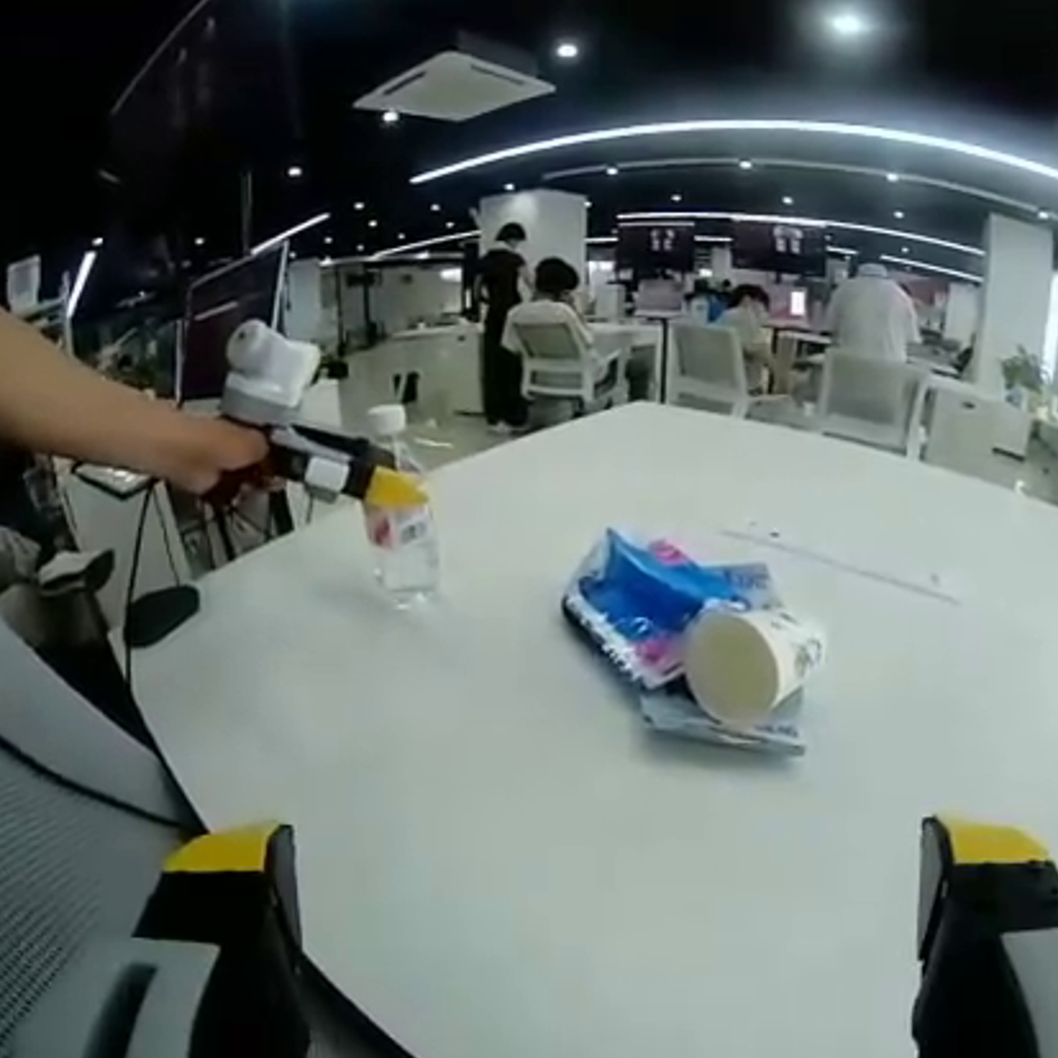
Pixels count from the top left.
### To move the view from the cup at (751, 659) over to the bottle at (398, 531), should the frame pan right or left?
left

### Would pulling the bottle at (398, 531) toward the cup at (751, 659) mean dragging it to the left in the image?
no

